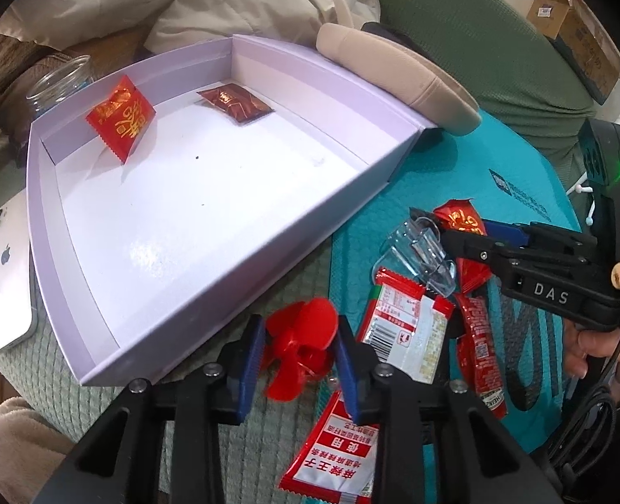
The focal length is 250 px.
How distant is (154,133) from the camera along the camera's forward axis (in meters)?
0.170

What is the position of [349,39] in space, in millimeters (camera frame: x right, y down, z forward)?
(38, -189, 165)

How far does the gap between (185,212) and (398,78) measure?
193 millimetres

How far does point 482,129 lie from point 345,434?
50.8 cm

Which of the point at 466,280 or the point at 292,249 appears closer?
the point at 292,249

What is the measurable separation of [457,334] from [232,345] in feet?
0.483

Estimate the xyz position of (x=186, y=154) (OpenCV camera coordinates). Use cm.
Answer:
(-9.2, -7.4, 16.5)

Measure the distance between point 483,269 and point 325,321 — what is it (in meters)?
0.135

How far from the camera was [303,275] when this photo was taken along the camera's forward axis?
5.77 inches

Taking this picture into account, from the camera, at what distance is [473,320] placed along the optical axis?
0.145 metres

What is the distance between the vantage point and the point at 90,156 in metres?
0.145

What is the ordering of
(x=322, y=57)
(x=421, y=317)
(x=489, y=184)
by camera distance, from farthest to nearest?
(x=489, y=184) > (x=322, y=57) > (x=421, y=317)

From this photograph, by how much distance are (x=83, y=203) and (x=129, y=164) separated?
0.158 ft

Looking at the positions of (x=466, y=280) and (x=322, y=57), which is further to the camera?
(x=322, y=57)

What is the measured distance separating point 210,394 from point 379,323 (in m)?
0.093

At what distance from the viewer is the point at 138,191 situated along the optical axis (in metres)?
0.142

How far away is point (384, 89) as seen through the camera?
7.07 inches

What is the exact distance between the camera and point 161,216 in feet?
0.452

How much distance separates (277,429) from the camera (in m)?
0.104

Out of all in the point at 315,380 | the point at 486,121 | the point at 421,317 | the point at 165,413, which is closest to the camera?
the point at 165,413

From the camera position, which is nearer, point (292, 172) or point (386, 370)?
point (386, 370)

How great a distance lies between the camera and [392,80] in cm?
16.8

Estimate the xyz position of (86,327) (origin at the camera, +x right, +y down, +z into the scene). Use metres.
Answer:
(-0.121, 0.041, 0.093)
